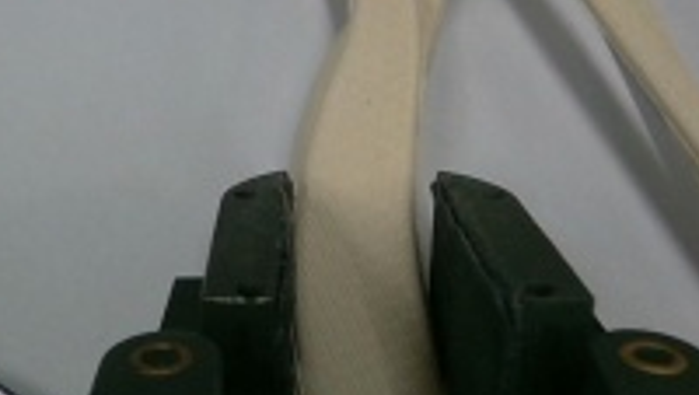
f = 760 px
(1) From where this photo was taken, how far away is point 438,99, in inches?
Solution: 4 inches.
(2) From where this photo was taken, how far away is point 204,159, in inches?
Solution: 5 inches.
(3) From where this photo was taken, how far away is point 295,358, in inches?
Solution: 4 inches.
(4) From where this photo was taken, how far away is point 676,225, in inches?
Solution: 4 inches.
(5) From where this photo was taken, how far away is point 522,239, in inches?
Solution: 3 inches.
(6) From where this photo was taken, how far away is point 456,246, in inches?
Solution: 3 inches.
